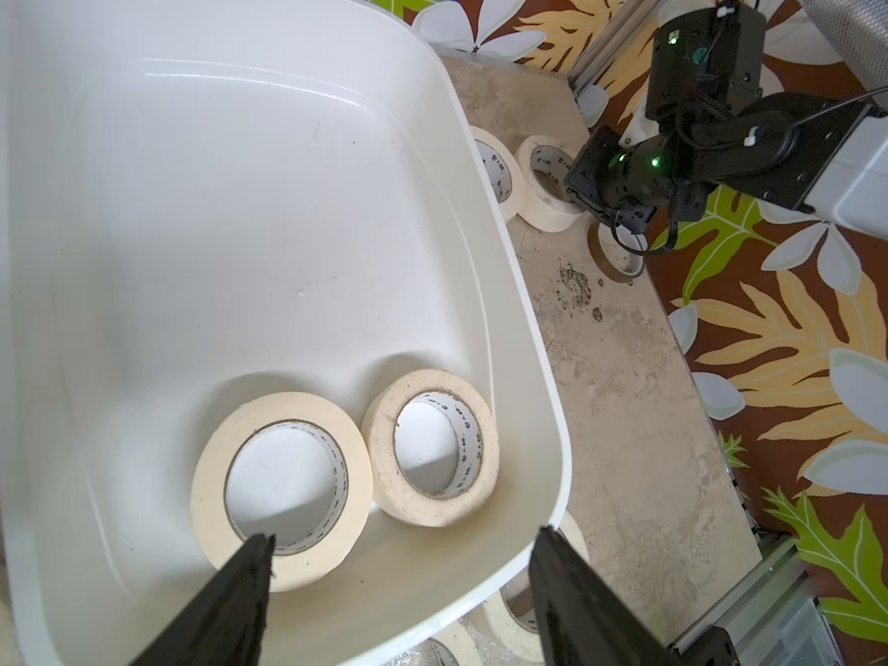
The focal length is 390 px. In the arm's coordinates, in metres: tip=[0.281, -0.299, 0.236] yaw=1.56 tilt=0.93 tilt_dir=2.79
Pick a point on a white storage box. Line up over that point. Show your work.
White storage box: at (220, 179)
Where the gripper would land: (287, 522)
Gap right in the picture ≈ -0.088 m
Gap up in the picture ≈ 0.260 m
Picture right, in the arm's axes = (cos(yaw), sin(yaw)) = (cos(1.56), sin(1.56)) = (0.011, 1.000)
Picture up, in the arm's axes = (-sin(yaw), cos(yaw)) = (-1.000, 0.011)
Move = gap right × picture right + gap up × picture up = -0.088 × (0.011, 1.000) + 0.260 × (-1.000, 0.011) = (-0.261, -0.085) m
Target = tip + move = (0.281, -0.299) + (-0.261, -0.085) = (0.020, -0.384) m
Length of the move = √((-0.261)² + (-0.085)²) = 0.274 m
Lined up before moving (within 0.02 m)? 0.274 ≥ 0.02, so no
